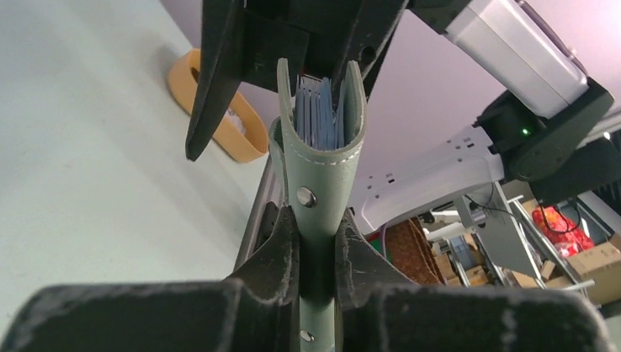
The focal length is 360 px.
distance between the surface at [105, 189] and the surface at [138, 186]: 40 mm
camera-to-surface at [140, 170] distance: 389 mm
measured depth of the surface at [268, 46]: 213 mm
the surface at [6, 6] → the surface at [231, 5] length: 286 mm
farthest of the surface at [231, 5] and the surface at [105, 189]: the surface at [105, 189]
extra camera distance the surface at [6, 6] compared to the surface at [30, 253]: 72 mm
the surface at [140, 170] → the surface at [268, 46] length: 245 mm
